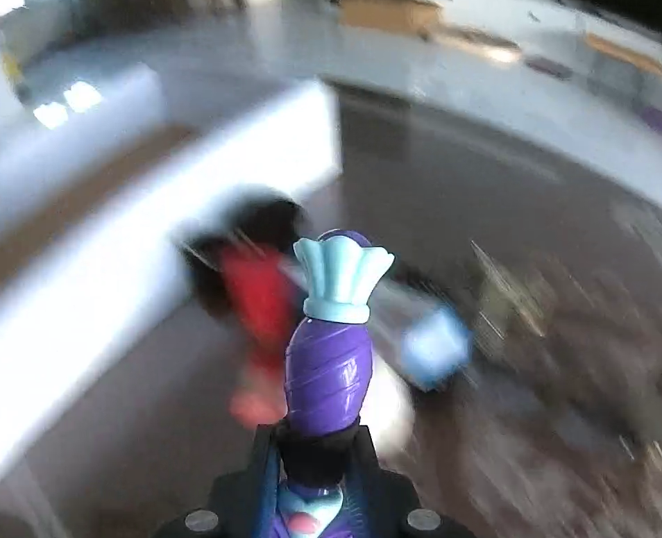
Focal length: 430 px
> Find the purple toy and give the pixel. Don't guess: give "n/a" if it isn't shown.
(325, 400)
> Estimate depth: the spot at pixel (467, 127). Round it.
Its depth is about 55 cm.
